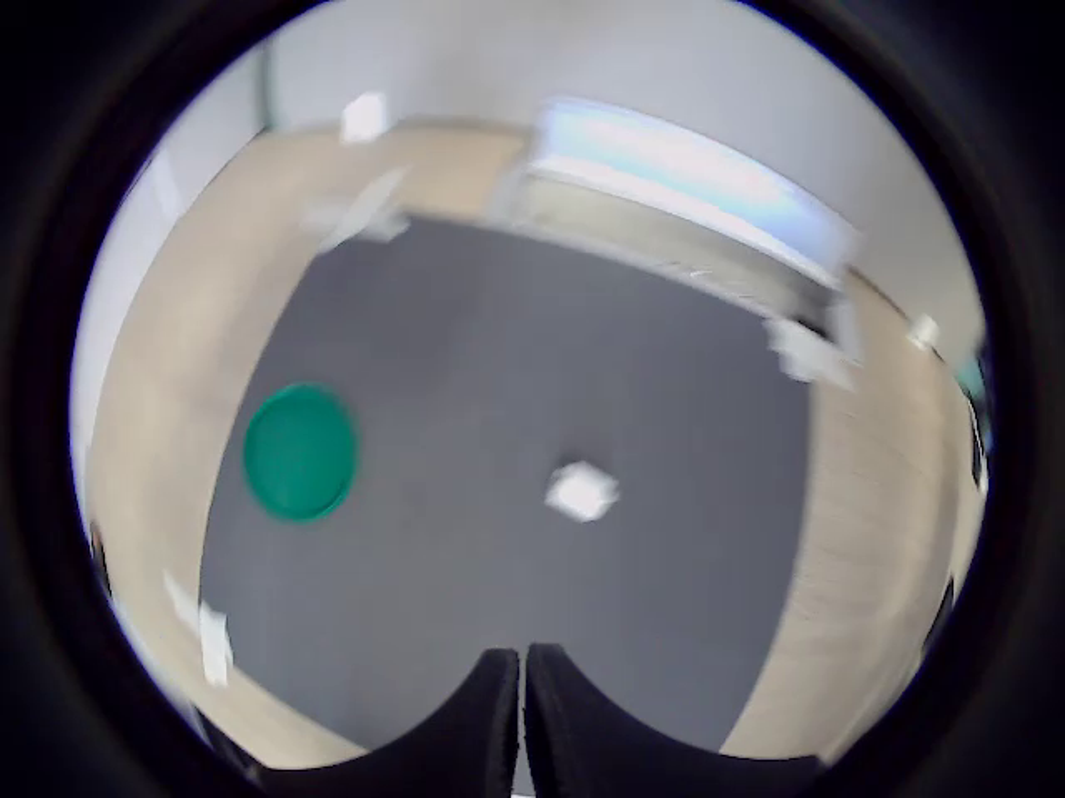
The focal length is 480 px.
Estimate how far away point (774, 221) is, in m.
0.331
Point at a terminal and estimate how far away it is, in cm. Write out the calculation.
Position in the image: (581, 491)
Opposite edges: (551, 475), (610, 507)
Apparent size = √((610 − 551)² + (507 − 475)²) = 67 px
Real size ≈ 3.7 cm
Distance from the camera = focal length × real size / apparent size = 480 × 3.7 / 67 = 26.5 cm
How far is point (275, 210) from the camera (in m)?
0.328
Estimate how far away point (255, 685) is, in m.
0.187
